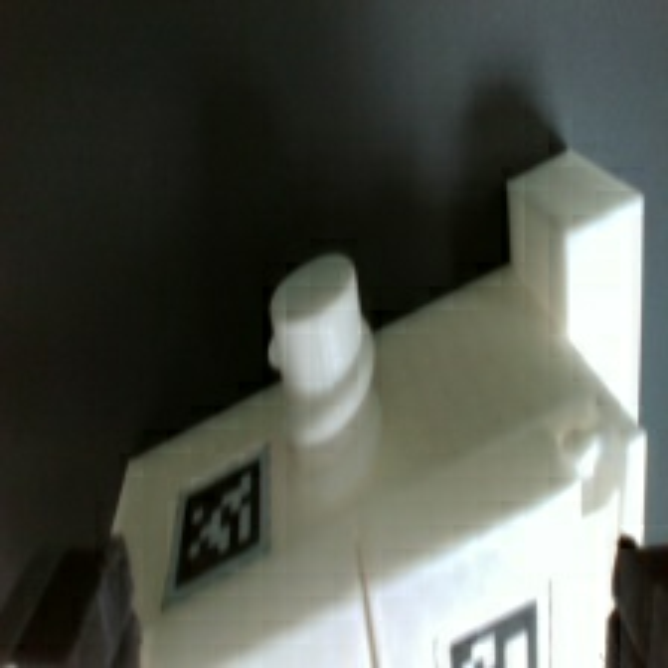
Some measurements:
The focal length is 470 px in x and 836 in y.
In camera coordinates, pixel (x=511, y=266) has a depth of 6 inches.
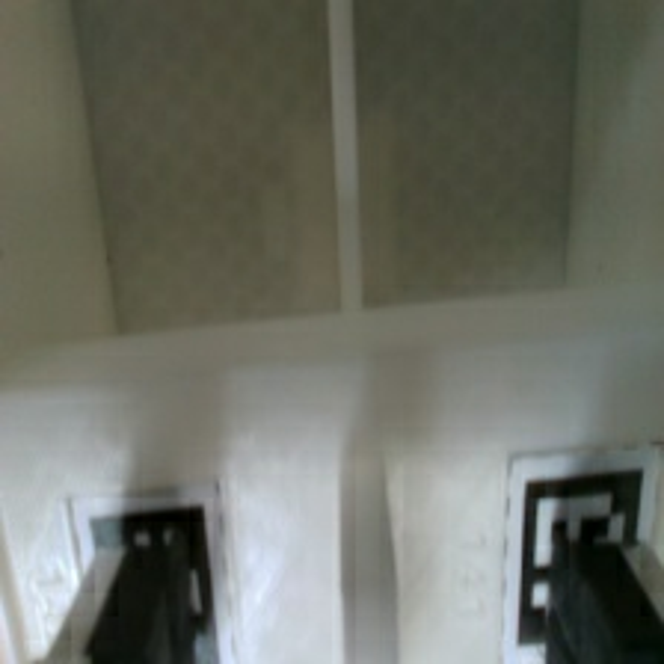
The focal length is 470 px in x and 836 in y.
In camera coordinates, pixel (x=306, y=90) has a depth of 5 inches.
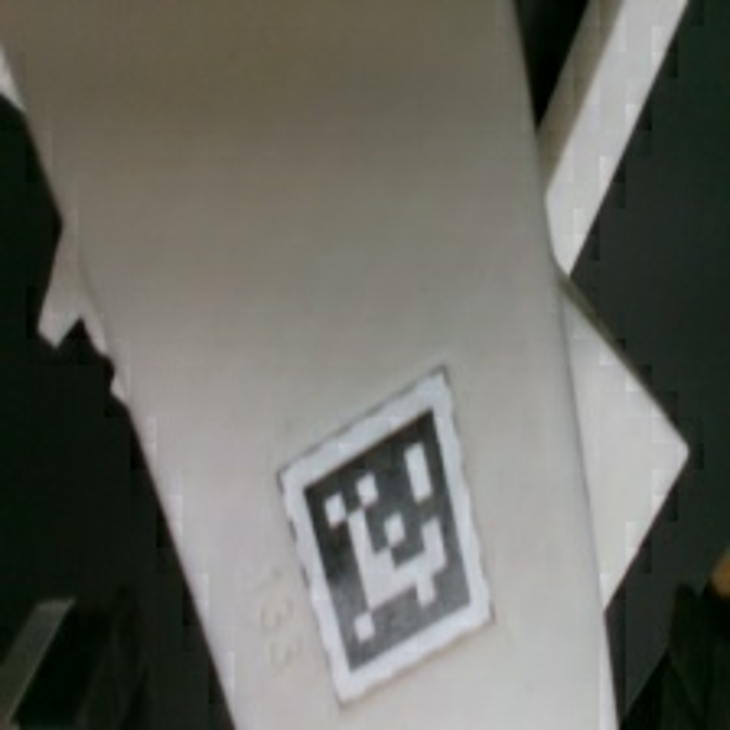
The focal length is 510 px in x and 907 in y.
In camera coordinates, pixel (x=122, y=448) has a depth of 10 inches.
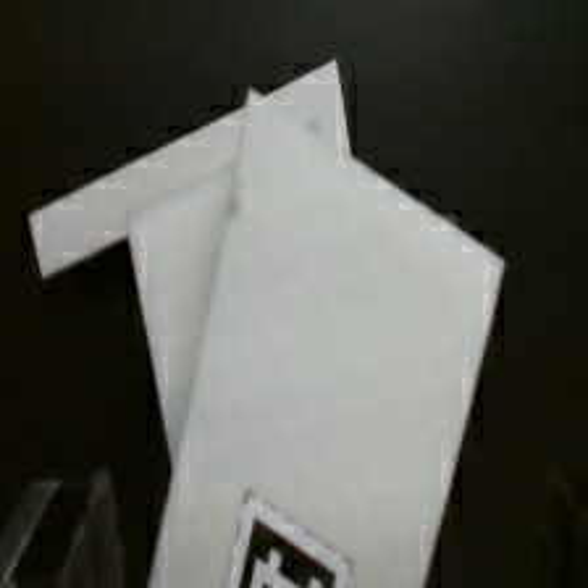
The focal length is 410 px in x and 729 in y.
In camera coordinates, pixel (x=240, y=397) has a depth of 4 inches.
